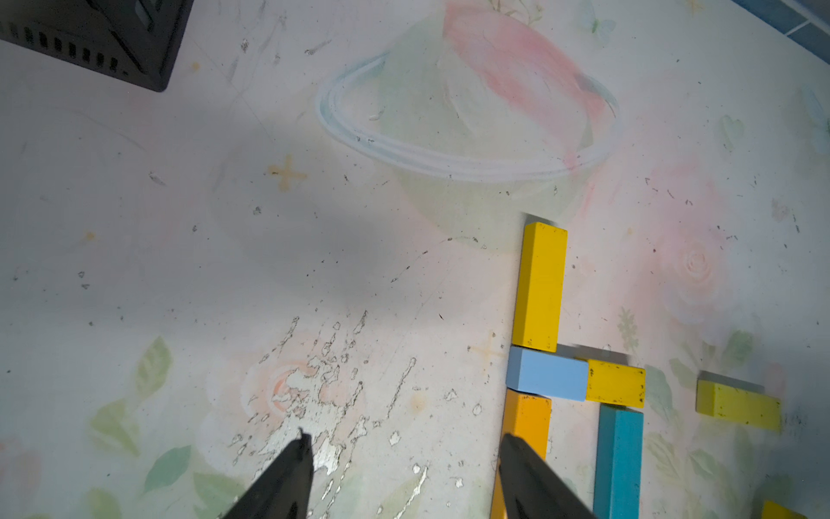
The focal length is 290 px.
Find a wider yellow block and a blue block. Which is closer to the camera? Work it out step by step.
Wider yellow block: at (748, 408), depth ≈ 26.7 cm
Blue block: at (543, 373), depth ≈ 21.3 cm
Compare the depths: 21.3 < 26.7
Closer: blue block
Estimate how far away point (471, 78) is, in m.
0.235
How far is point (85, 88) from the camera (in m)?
0.169
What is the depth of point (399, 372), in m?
0.201
